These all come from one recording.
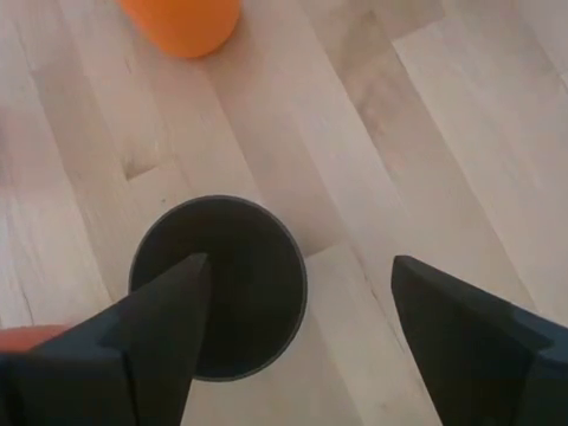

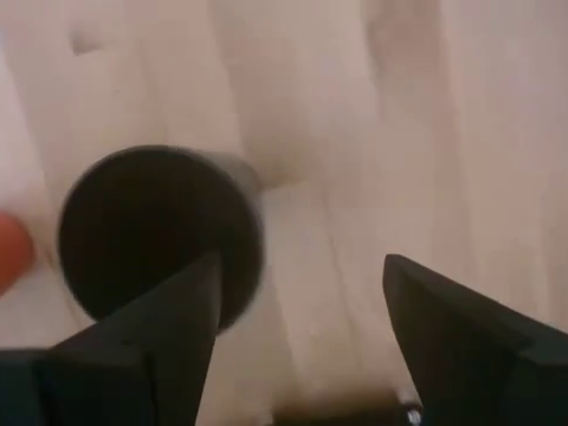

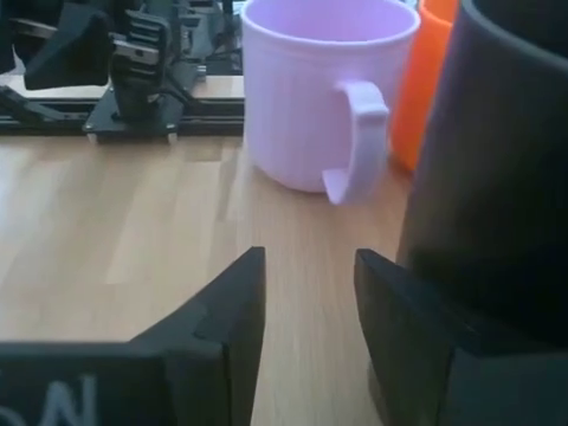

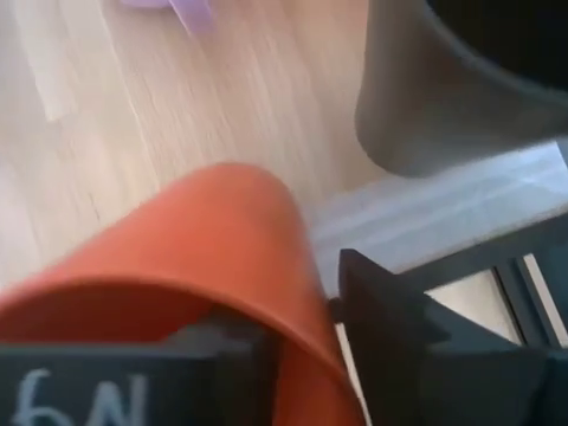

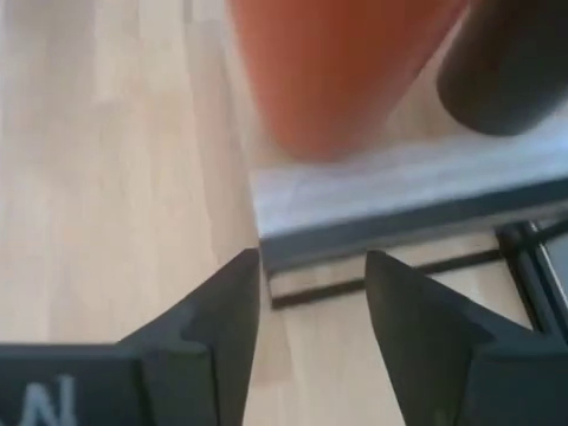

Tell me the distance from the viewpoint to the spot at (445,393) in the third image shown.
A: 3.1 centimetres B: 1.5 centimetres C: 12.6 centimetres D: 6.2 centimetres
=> D
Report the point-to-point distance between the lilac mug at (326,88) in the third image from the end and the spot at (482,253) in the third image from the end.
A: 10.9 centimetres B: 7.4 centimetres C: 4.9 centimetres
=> A
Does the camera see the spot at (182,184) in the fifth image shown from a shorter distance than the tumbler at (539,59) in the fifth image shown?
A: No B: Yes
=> A
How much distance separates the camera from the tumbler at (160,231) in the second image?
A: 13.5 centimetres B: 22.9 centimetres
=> A
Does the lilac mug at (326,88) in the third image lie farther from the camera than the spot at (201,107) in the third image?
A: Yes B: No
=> B
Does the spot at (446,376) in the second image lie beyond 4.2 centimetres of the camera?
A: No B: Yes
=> B
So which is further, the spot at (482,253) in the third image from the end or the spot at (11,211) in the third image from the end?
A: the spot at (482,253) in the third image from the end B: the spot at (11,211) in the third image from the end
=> B
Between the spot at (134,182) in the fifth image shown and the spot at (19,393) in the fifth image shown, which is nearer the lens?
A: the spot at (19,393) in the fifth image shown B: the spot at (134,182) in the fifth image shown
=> A
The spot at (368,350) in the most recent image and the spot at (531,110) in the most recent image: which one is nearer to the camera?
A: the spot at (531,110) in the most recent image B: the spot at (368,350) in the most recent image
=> A
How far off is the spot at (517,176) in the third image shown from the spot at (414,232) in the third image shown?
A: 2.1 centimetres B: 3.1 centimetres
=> B
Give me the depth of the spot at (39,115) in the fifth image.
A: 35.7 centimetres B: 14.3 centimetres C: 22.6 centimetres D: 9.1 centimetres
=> A
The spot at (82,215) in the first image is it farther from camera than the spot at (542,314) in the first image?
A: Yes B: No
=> A
